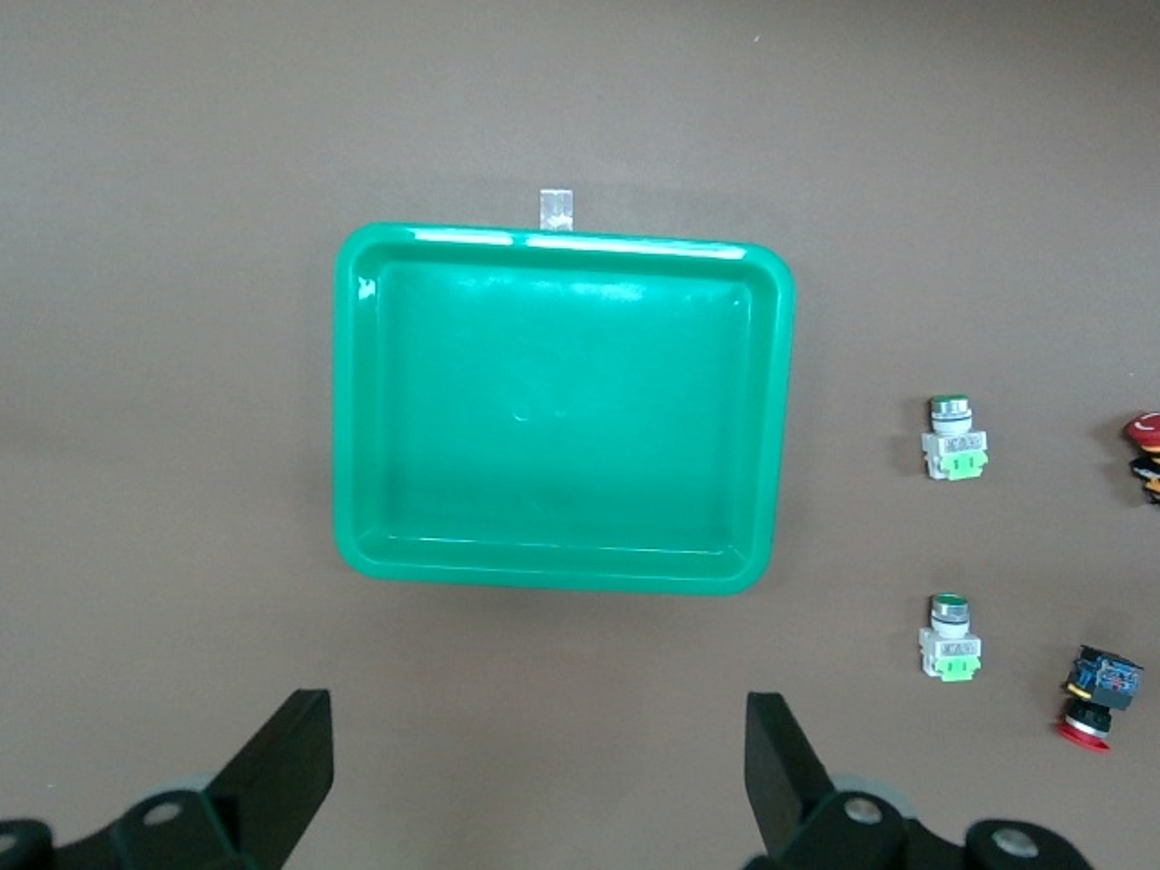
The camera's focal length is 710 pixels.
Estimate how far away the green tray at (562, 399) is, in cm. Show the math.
True size ≈ 33.1 cm
Edges: (333, 398), (782, 421)
Size in pixels = √((782 − 333)² + (421 − 398)²) = 450 px
Depth = focal length × true size ÷ size in pixels = 710 × 33.1 ÷ 450 = 52.2 cm
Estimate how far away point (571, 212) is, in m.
0.524
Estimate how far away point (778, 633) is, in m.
0.576
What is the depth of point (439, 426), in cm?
54.4
